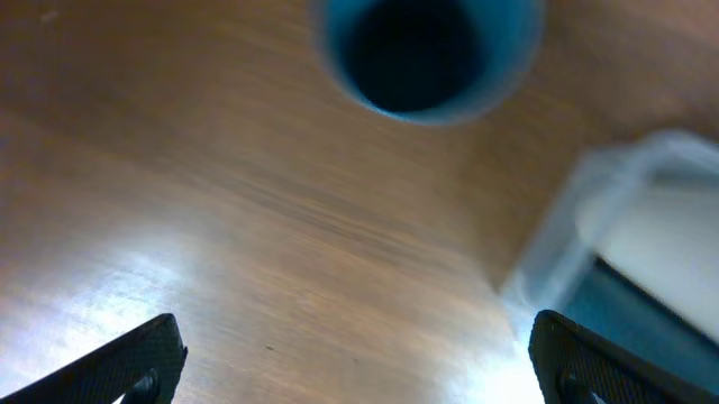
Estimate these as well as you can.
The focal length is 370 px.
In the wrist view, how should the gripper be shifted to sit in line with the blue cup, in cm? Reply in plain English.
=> You'd go 6.1 centimeters right and 4.8 centimeters up.
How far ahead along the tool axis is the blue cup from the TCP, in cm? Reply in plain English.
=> Approximately 26.5 centimeters.
